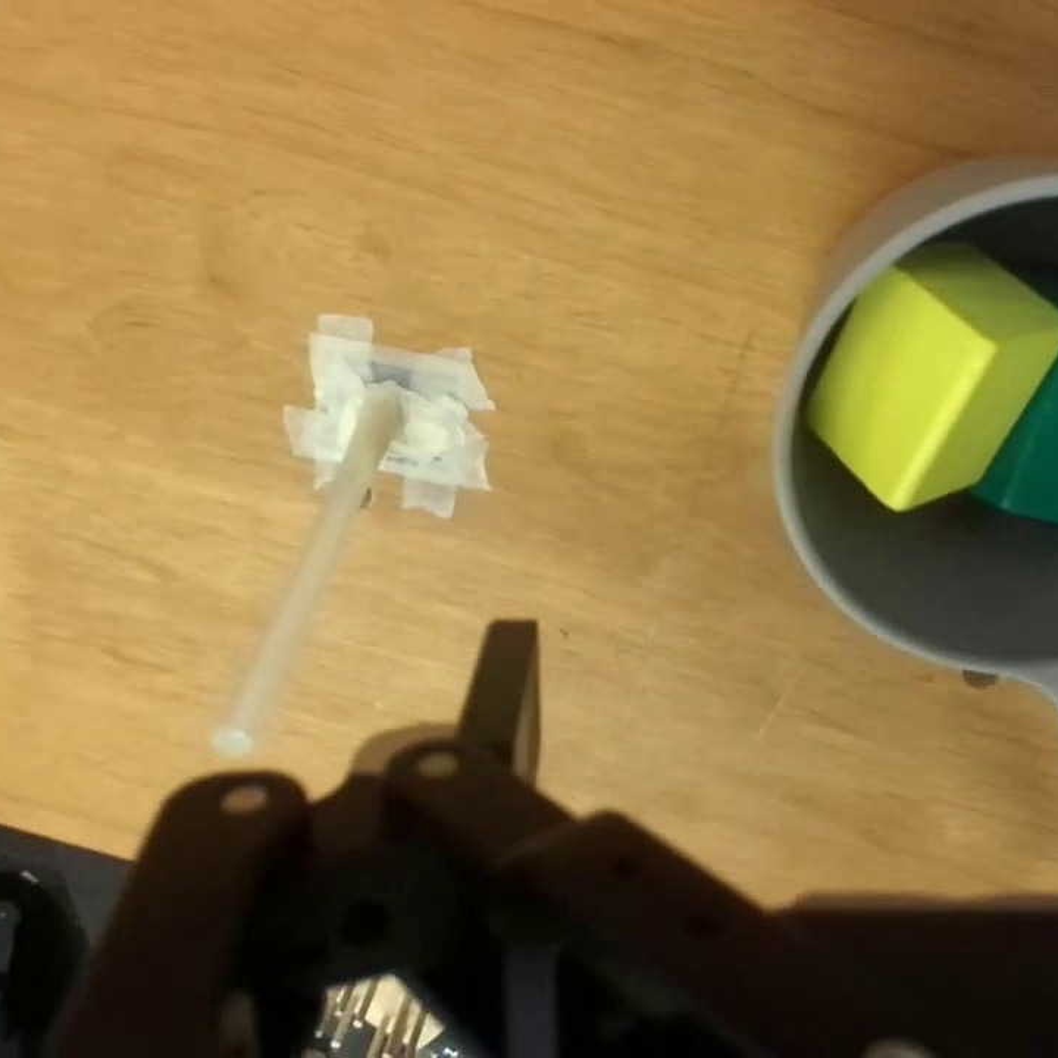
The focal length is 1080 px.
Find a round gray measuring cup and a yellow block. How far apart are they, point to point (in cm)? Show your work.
Round gray measuring cup: pixel (994, 592), depth ≈ 20.6 cm
Yellow block: pixel (948, 343), depth ≈ 16.9 cm
Gap in the image plane ≈ 4.6 cm
Depth gap = 20.6 - 16.9 = 3.7 cm
Total distance = √(gap in the image plane² + depth gap²) = √(4.6² + 3.7²) = 5.9 cm
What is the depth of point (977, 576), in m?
0.21
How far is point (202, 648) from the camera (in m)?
0.29
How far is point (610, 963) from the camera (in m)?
0.08
